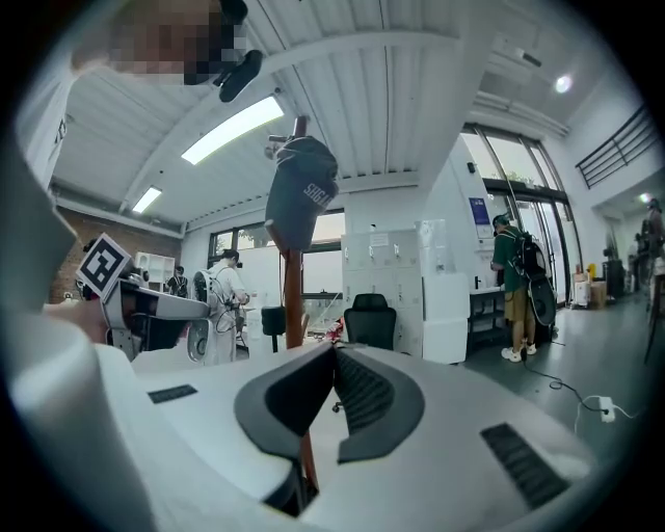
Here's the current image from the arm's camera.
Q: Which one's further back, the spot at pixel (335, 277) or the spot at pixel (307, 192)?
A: the spot at pixel (335, 277)
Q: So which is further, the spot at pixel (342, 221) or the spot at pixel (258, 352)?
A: the spot at pixel (342, 221)
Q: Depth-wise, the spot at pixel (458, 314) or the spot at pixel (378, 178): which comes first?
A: the spot at pixel (458, 314)
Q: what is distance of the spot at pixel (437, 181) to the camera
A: ~2.08 m
